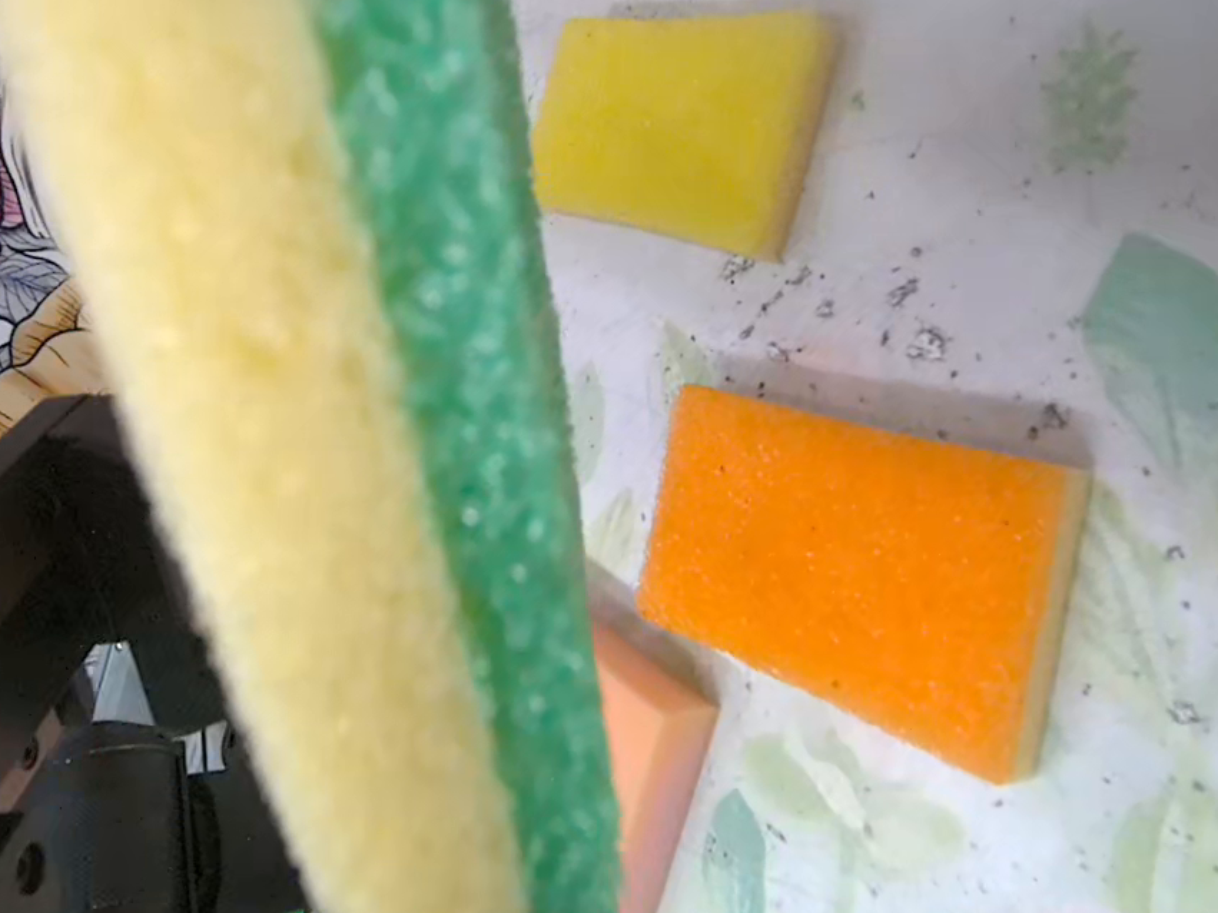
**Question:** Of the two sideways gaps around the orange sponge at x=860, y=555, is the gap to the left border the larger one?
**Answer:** Yes

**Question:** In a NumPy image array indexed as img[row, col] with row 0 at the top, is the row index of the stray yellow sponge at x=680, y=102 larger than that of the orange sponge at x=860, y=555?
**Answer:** No

